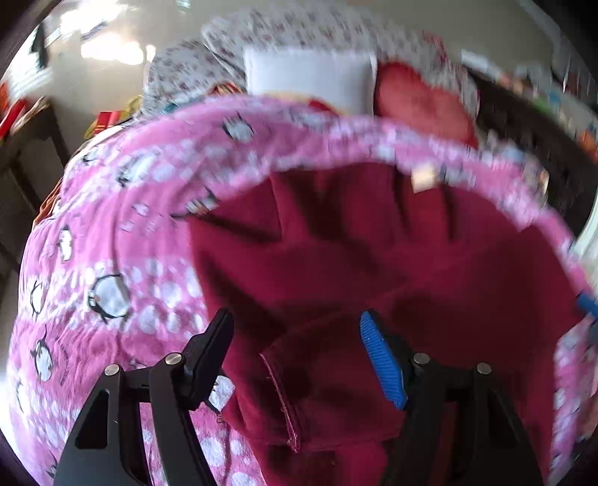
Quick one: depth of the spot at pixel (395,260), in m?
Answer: 0.166 meters
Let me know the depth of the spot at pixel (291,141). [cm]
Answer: 26.4 centimeters
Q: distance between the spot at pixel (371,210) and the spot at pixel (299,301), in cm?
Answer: 9.7 centimeters
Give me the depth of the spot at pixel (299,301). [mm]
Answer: 139 millimeters
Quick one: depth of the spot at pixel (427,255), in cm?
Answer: 16.6 centimeters
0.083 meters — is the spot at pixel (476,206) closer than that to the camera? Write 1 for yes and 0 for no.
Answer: 0
